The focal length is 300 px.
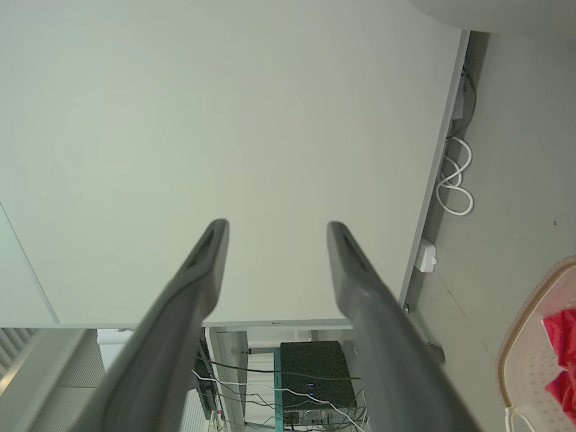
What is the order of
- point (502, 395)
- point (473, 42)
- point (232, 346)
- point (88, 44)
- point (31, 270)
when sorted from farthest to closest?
point (232, 346)
point (31, 270)
point (473, 42)
point (88, 44)
point (502, 395)

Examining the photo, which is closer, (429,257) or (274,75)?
(274,75)

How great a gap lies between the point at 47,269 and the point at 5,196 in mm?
247

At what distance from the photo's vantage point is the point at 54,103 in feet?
2.04

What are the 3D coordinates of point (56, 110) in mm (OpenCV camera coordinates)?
(-522, -237, 628)

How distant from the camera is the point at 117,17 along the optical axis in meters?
0.55

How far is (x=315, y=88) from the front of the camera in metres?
0.65

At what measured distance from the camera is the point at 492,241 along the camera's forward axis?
66.2cm

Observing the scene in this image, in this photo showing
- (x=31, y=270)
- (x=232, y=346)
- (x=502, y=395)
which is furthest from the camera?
(x=232, y=346)

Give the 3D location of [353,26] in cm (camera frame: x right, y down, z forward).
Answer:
(13.3, -39.0, 59.5)

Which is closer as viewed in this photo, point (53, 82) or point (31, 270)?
point (53, 82)

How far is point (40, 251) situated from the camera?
809 mm

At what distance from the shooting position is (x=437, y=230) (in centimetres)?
88.9

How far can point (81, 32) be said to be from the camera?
0.56 meters

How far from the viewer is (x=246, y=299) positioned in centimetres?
95.1

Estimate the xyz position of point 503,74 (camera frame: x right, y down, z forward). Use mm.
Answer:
(453, -298, 607)

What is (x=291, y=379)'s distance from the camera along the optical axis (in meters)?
1.88

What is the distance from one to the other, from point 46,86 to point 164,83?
25.7cm

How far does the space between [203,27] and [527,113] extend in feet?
2.15

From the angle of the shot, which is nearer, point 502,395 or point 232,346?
point 502,395

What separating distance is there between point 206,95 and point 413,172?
54.6 cm

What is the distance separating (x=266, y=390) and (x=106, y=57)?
72.26 inches

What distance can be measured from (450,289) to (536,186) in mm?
394
